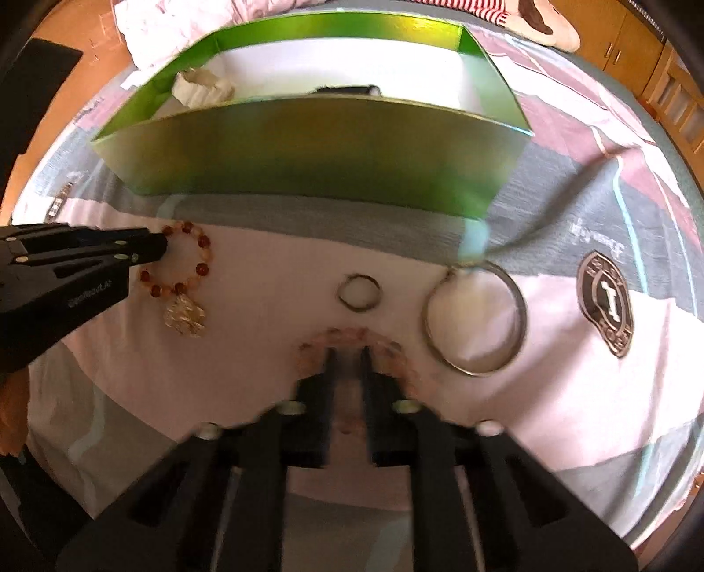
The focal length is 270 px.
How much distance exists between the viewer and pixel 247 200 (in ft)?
0.527

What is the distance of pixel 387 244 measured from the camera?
14.6 cm

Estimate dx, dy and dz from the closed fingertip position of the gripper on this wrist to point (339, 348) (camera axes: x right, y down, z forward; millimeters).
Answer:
(-5, -8, -3)

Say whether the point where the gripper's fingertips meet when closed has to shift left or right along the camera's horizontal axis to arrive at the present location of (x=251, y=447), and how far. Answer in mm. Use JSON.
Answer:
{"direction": "left", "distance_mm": 25}

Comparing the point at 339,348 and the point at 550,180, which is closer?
the point at 339,348

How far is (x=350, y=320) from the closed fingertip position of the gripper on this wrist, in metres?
0.020

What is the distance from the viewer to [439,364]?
0.405 ft

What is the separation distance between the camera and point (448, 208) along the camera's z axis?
0.147 meters

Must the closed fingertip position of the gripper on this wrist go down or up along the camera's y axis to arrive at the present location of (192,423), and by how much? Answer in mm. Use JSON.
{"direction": "down", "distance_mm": 37}

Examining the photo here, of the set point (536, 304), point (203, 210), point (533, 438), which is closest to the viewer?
point (533, 438)

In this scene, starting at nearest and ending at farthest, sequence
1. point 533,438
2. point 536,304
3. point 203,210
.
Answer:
point 533,438, point 536,304, point 203,210

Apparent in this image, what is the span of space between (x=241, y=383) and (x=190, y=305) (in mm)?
51

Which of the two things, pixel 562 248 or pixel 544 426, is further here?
pixel 562 248

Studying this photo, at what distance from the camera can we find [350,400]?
11.9 centimetres

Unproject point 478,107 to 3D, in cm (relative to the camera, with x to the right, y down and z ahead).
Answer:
(9.5, -13.0, 14.8)

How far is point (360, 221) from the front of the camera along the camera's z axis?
0.498 ft

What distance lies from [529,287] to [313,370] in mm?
130

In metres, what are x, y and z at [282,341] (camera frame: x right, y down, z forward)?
(-0.032, 0.027, 0.130)

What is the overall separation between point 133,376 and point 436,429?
168 millimetres

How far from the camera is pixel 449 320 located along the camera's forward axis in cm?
13.1

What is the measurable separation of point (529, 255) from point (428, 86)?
19.9 cm

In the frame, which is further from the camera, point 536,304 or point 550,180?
point 550,180

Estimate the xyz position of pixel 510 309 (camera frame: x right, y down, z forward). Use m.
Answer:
(0.090, 0.012, 0.131)

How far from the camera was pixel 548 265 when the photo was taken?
0.455 ft

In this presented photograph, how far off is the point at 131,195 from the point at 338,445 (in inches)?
9.87

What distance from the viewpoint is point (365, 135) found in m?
0.108

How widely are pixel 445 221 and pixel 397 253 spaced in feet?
0.125
